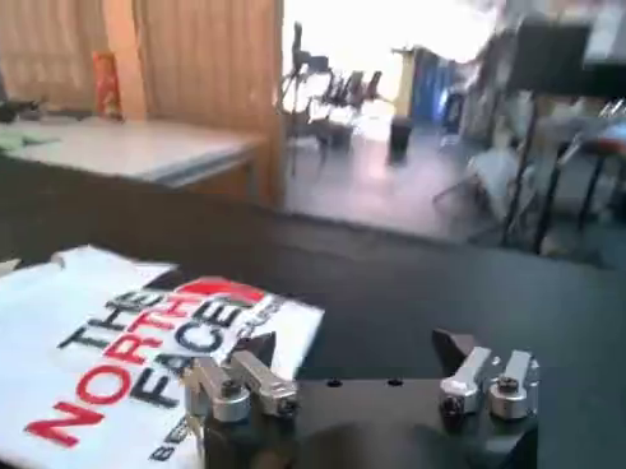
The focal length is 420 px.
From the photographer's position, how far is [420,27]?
599.3 cm

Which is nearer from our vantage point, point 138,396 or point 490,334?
point 138,396

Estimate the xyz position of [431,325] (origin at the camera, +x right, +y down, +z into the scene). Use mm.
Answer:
(115, 88, 394)

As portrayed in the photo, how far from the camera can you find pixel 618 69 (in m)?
3.38

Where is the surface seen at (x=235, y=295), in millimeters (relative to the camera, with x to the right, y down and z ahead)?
(-70, 55, 380)

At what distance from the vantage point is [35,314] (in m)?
0.36

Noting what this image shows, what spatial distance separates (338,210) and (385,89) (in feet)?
12.55

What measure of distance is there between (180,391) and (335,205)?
3.00 m

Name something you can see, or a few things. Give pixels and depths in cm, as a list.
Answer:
- shirt (92, 351): 31.5 cm

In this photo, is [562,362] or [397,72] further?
[397,72]

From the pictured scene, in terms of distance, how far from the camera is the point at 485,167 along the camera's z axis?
3166 millimetres

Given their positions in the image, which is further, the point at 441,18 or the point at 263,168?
the point at 441,18

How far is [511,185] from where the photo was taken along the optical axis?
314.9 cm

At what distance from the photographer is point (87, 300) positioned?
37.6cm

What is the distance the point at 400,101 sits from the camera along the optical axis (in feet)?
20.74

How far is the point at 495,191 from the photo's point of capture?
309.7 centimetres

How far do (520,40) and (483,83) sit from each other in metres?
0.96

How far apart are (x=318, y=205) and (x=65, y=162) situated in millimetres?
2405
